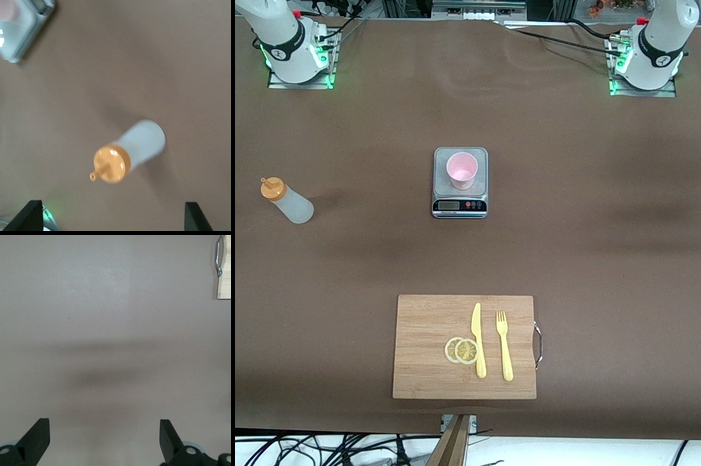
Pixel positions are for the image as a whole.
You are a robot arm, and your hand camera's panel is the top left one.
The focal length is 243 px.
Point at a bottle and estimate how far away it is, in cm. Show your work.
Pixel: (139, 145)
Opposite edges: (116, 140), (136, 168)
Apparent size = √((136 - 116)² + (168 - 140)²) = 34 px
Physical size ≈ 5.3 cm
Distance = focal length · physical size / apparent size = 243 · 5.3 / 34 = 37.9 cm
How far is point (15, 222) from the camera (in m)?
0.122
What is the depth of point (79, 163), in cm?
58.4
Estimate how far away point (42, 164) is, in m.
0.648
